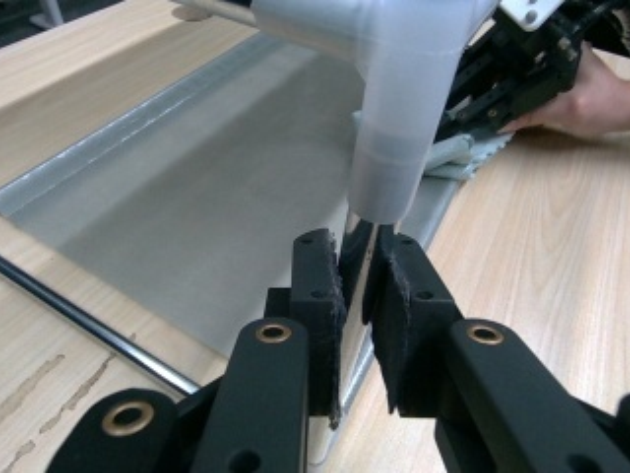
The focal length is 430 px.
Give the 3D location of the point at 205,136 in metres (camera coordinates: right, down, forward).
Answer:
(-0.091, -0.083, 0.358)

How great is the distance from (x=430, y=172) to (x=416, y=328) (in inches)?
11.23

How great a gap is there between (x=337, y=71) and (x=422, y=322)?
0.414 meters

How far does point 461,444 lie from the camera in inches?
2.65

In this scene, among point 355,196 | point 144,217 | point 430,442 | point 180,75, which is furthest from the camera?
point 180,75

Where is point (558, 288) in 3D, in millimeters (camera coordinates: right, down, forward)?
(162, 35, 283)

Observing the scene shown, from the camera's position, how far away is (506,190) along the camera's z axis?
1.129 ft

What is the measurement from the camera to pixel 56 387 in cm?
21.5

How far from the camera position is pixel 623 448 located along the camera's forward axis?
0.180 ft

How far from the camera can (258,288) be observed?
264mm

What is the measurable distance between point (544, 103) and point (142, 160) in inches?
12.38

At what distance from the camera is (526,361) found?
0.212 feet

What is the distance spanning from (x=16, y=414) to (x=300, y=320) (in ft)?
0.665

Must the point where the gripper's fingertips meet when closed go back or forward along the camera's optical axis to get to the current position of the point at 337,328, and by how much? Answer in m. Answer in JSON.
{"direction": "back", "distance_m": 0.032}

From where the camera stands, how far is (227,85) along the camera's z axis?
0.411 meters

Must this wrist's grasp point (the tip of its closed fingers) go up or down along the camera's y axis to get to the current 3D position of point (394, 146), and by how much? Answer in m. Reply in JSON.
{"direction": "up", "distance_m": 0.023}

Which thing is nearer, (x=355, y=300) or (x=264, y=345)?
(x=264, y=345)

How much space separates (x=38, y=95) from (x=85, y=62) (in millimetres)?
67

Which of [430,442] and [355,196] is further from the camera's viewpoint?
[430,442]

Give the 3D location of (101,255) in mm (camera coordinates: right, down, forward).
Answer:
(-136, 12, 271)

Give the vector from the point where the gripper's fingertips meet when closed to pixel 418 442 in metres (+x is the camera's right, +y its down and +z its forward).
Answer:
(0.042, 0.096, 0.099)

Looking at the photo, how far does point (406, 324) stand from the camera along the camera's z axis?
0.250 feet

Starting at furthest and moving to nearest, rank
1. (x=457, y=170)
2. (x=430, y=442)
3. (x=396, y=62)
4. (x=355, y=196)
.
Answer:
(x=457, y=170)
(x=430, y=442)
(x=355, y=196)
(x=396, y=62)

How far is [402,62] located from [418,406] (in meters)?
0.061

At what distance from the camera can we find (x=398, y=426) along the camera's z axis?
217mm

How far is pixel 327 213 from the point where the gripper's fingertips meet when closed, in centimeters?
19.9

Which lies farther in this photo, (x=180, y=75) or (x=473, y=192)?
(x=180, y=75)
